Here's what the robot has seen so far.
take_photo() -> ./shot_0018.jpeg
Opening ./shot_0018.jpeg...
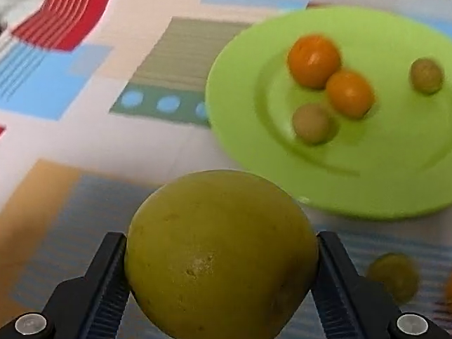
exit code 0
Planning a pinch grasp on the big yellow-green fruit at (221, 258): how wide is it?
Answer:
4.8 centimeters
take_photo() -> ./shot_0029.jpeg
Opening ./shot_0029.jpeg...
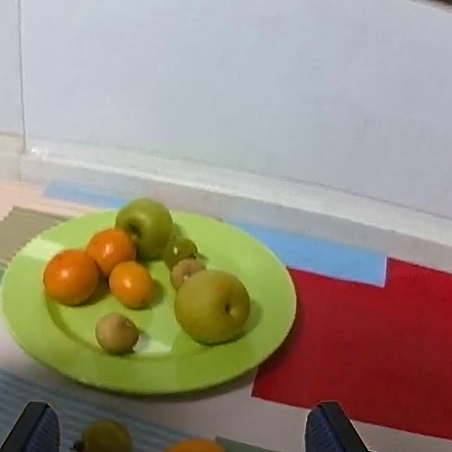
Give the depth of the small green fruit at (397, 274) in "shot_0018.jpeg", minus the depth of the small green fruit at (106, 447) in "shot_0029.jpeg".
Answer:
-4.6 centimeters
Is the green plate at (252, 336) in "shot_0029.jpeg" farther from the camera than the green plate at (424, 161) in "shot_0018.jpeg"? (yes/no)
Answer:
Yes
